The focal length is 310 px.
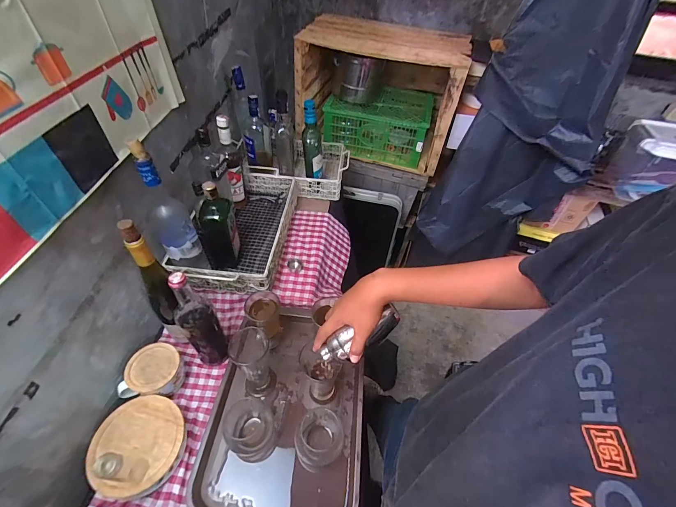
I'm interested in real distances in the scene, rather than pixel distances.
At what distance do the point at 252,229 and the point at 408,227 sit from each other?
882 millimetres

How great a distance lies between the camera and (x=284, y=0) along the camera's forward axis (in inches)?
51.88

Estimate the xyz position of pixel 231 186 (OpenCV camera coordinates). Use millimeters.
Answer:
(-309, -194, 900)

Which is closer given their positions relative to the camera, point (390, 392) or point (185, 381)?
point (185, 381)

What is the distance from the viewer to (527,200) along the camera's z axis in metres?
1.196

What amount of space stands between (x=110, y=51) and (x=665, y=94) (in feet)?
5.686

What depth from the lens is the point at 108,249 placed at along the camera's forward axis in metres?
0.569

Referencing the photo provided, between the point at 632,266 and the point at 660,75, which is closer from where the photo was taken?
the point at 632,266

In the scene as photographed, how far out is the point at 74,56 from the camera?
46.4cm

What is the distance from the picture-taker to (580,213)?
124.4 cm

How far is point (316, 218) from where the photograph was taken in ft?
3.177

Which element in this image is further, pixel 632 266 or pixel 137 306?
pixel 137 306

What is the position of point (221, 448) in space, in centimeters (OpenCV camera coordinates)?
(-22.4, 37.8, 59.8)

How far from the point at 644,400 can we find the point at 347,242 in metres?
0.847

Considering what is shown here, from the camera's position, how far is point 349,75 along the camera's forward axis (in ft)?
3.921

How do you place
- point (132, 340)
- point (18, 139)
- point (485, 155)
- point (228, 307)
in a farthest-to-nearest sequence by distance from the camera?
point (485, 155)
point (228, 307)
point (132, 340)
point (18, 139)

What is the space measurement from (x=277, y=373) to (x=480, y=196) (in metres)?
1.028

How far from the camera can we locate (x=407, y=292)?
0.456 meters

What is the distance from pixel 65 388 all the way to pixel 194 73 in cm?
74.7

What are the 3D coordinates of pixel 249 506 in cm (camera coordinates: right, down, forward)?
(-15.5, 44.7, 54.5)

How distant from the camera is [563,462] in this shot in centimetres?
20.6

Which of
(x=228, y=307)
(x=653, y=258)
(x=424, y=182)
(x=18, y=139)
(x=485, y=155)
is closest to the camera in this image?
(x=653, y=258)

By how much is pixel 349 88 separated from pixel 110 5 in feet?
2.652
